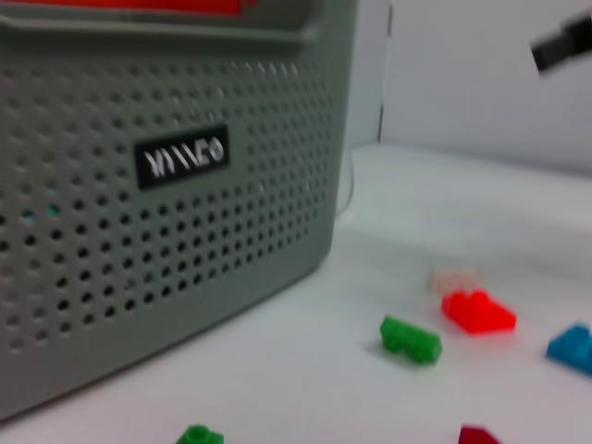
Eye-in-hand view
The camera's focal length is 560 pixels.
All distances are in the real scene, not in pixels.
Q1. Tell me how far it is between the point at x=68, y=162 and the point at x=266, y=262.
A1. roughly 5.7 inches

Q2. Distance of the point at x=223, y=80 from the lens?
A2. The depth is 10.8 inches.

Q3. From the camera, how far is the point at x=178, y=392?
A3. Somewhere near 10.5 inches.

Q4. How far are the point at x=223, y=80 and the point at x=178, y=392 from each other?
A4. 5.9 inches or so.

